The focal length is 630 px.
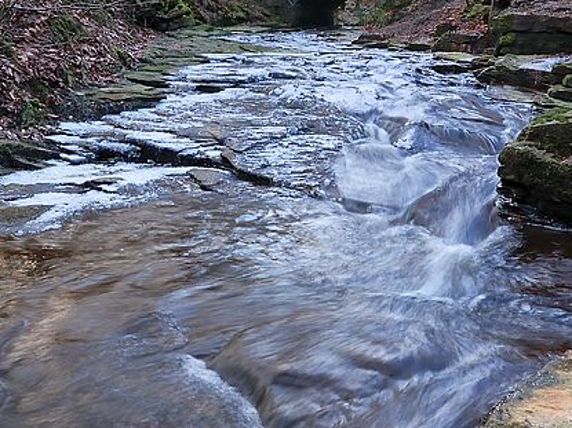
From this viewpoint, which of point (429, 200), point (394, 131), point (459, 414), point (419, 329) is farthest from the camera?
point (394, 131)

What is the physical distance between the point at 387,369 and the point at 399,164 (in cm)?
342

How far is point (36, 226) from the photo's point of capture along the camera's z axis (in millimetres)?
4101

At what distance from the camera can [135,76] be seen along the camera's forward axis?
28.2 feet

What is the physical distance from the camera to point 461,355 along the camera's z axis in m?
3.12

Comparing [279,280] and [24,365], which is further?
[279,280]

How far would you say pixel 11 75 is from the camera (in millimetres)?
5987

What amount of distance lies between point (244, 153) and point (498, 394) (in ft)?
12.2

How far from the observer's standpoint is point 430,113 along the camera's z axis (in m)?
7.65

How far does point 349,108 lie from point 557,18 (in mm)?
4750

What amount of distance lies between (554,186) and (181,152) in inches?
124

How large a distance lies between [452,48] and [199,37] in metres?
6.05

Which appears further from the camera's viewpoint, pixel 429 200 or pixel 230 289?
pixel 429 200

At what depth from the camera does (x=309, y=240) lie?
439 cm

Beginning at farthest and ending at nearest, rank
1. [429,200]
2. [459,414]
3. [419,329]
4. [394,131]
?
[394,131]
[429,200]
[419,329]
[459,414]

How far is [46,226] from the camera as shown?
4.12 m

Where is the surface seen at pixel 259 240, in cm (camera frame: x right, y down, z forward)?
(-17, 16, 429)

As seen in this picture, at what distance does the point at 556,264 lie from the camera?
401 centimetres

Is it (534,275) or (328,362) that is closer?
(328,362)

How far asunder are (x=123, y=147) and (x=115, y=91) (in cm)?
207

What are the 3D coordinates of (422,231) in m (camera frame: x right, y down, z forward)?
(1.03, 0.12, 4.82)

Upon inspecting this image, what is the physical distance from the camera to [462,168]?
586 centimetres

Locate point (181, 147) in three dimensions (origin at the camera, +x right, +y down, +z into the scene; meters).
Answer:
(-0.97, -0.63, 5.82)
